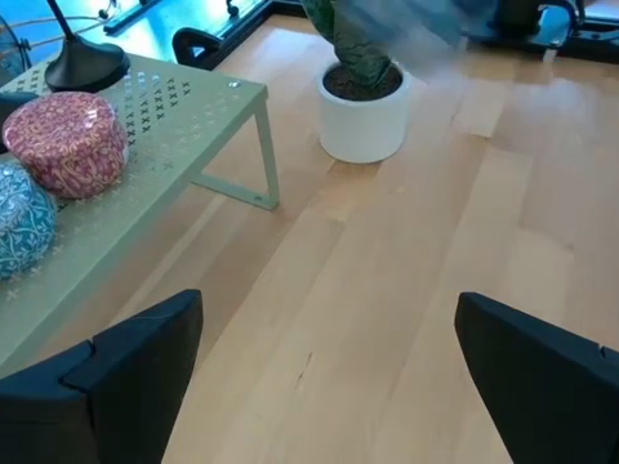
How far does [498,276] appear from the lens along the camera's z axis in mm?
359

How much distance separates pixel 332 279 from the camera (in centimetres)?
36.6

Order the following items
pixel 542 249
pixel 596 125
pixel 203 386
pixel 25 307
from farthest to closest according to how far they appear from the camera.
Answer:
pixel 596 125 → pixel 542 249 → pixel 203 386 → pixel 25 307

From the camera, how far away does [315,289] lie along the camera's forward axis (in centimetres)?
36.1

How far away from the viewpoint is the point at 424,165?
1.465 feet

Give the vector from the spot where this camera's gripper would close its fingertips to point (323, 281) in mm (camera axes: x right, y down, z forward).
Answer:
(7, 23, 255)

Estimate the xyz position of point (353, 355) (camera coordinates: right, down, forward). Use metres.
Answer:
(0.034, 0.095, 0.323)

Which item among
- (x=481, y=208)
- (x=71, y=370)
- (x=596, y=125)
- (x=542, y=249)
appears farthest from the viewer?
(x=596, y=125)

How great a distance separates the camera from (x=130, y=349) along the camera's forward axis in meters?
0.070

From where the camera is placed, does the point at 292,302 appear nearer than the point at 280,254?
Yes

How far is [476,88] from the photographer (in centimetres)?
52.4

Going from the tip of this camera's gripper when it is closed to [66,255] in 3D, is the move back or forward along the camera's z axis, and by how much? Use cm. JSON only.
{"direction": "forward", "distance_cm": 11.2}

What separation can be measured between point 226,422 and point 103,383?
0.864ft

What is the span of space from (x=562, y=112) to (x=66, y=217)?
0.512 meters

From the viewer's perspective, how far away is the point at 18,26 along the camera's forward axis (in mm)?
2139

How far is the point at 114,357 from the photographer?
0.067m

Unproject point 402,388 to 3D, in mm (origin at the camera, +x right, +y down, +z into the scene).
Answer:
(68, 114, 305)

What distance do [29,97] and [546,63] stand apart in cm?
58.0

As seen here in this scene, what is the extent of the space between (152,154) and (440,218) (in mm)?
264

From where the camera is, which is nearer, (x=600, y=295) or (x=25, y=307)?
(x=25, y=307)

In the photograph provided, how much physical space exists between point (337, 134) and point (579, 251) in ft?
0.800

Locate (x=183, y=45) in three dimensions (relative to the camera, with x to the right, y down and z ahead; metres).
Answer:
(-0.186, -0.276, 0.609)

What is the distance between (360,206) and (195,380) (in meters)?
0.220

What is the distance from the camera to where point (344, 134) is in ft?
1.400

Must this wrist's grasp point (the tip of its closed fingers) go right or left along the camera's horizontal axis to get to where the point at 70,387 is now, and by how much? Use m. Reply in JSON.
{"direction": "left", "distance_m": 0.039}

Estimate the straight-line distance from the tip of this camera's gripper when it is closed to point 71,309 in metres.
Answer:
0.163

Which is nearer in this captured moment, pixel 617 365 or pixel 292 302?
pixel 617 365
